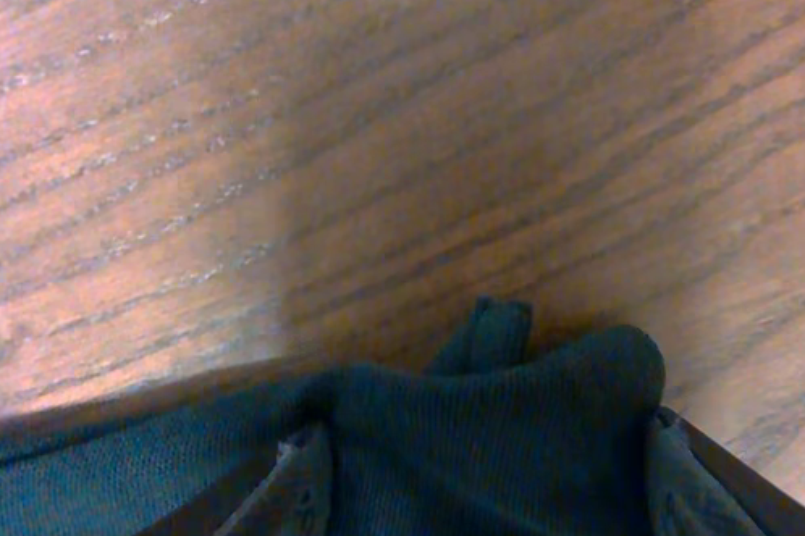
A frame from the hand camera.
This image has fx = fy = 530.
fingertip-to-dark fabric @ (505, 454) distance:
0.5 cm.
